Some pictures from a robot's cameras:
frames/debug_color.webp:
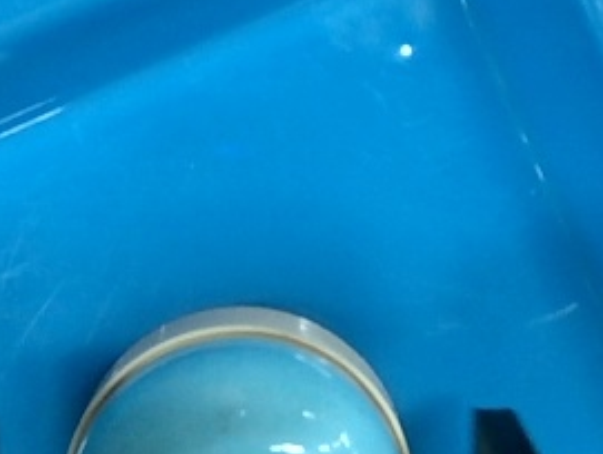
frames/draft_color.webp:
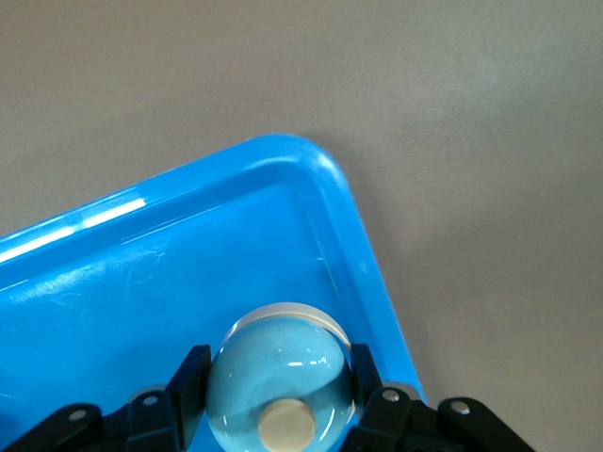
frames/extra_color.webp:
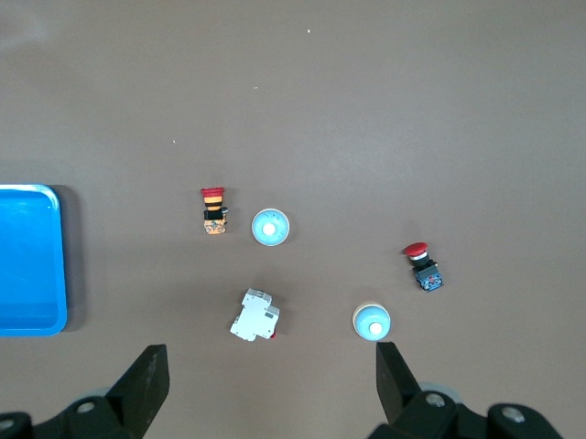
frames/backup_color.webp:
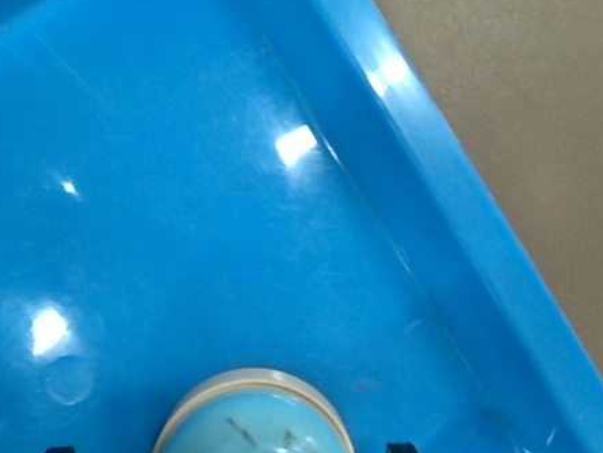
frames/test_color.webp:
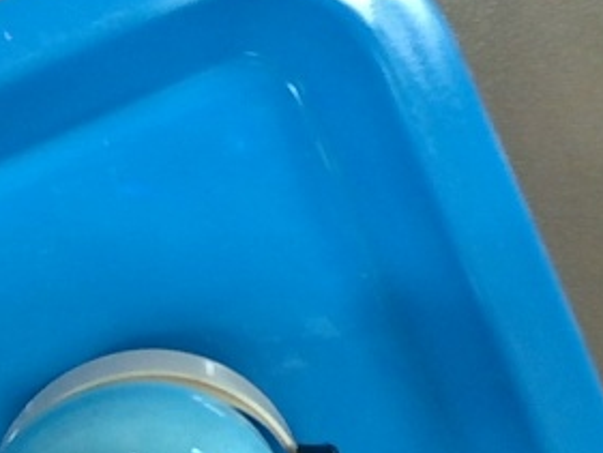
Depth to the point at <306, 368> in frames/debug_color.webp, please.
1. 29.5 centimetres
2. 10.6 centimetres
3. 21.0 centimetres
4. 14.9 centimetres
4. 14.9 centimetres
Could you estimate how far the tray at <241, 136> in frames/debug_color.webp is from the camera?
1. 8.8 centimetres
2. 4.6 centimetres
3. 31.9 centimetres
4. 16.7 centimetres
4. 16.7 centimetres
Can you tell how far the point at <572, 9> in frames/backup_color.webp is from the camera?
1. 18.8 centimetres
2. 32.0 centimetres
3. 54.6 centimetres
1. 18.8 centimetres
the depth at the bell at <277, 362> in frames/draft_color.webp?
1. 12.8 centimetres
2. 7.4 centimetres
1. 12.8 centimetres
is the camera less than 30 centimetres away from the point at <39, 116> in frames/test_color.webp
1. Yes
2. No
1. Yes
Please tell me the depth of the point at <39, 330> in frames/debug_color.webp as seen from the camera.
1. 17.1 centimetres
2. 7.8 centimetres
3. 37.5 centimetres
1. 17.1 centimetres
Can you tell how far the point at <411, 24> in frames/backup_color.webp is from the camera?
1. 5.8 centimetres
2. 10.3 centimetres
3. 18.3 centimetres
3. 18.3 centimetres
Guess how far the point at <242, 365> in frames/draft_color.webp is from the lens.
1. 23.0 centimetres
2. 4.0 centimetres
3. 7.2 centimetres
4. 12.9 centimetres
4. 12.9 centimetres
